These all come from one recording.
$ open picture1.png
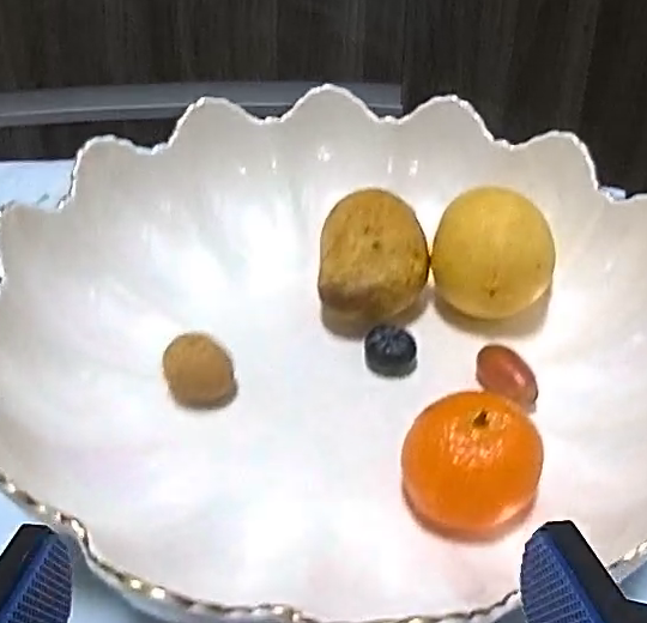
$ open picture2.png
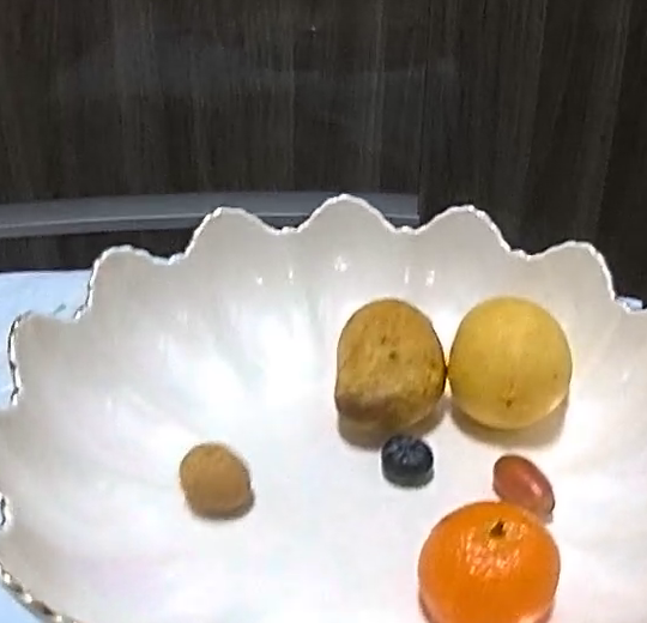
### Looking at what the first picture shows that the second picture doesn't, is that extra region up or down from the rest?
Down

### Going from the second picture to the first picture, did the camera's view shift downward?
Yes

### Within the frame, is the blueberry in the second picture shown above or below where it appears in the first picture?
Below

